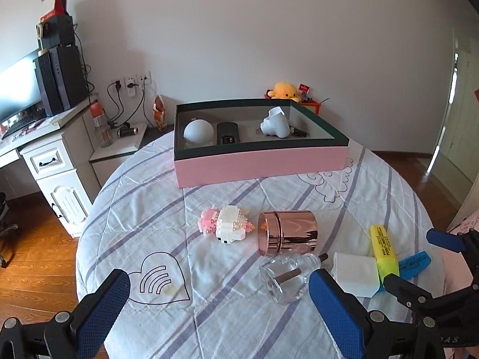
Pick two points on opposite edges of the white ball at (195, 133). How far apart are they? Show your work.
Real size ≈ 4.7 cm
Opposite edges: (183, 133), (214, 133)
Size in pixels = 214 − 183 = 31 px
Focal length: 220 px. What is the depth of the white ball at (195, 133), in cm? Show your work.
Distance = focal length × real size / size in pixels = 220 × 4.7 / 31 = 33.4 cm
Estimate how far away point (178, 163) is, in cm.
28.3
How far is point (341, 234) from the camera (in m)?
0.228
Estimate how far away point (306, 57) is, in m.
1.130
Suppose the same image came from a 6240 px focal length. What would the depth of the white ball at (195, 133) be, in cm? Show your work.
Distance = focal length × real size / size in pixels = 6240 × 4.7 / 31 = 946.1 cm
